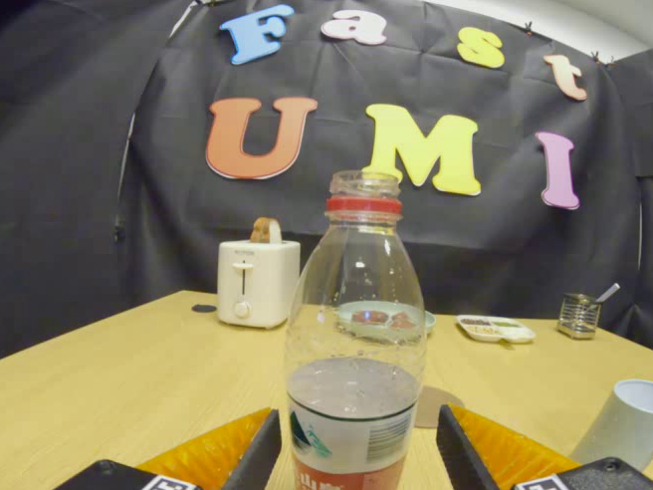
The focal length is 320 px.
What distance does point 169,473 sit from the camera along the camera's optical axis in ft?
0.235

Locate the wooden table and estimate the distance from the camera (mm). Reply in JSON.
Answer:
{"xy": [109, 388], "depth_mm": 271}

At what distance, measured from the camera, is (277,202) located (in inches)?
34.32

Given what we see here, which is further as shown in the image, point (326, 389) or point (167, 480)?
point (326, 389)

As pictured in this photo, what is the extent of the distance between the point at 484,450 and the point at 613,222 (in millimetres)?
1214

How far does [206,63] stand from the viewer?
2.955ft

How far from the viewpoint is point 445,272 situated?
84.9 centimetres

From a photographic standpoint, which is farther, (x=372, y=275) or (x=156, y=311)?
(x=156, y=311)

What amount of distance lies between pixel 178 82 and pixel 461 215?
1.077 metres

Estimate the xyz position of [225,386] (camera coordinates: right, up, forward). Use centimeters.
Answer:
(-12.4, -18.6, 32.9)

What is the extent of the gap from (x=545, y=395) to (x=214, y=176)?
0.958 m

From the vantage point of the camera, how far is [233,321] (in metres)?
0.565

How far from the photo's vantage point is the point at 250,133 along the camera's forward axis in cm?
88.5

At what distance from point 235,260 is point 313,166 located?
0.435m

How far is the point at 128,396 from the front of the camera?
26.6cm

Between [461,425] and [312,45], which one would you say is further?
[312,45]

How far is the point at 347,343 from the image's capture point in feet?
0.388

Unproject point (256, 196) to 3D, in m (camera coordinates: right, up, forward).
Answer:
(-0.196, 0.157, 0.874)
